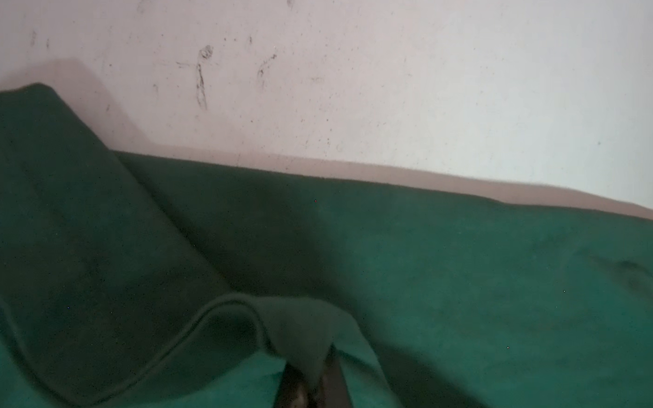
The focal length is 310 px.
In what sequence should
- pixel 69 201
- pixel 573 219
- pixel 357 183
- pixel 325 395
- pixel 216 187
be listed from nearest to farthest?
pixel 325 395 → pixel 69 201 → pixel 216 187 → pixel 357 183 → pixel 573 219

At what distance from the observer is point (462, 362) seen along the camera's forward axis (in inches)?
6.47

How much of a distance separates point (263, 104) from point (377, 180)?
6.2 centimetres

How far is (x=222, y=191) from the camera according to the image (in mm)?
124

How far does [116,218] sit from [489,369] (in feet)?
0.607

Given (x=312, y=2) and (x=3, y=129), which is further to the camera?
(x=312, y=2)

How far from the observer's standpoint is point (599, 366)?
20.3 cm

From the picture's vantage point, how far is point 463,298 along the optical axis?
16.4cm

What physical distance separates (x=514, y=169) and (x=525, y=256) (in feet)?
0.145

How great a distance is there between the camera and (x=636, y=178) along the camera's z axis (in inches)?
8.18

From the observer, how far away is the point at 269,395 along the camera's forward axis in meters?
0.133

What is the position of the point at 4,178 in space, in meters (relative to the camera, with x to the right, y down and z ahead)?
(-0.102, -0.008, 0.091)

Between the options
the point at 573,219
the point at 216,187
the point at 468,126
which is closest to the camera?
the point at 216,187

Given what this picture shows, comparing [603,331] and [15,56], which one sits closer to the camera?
[15,56]

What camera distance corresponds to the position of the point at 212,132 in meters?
0.126

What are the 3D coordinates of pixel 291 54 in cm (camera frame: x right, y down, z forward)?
(-1.6, -6.1, 13.4)

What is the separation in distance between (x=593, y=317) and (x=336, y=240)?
0.559 ft

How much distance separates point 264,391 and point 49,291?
0.278 feet

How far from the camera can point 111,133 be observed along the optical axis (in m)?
0.114

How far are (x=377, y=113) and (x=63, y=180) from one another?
0.419 ft

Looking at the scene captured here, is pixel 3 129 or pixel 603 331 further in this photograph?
pixel 603 331

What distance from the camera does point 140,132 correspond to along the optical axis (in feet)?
0.384

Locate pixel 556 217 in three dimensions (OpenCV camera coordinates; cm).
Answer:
(12.8, 0.6, 18.6)
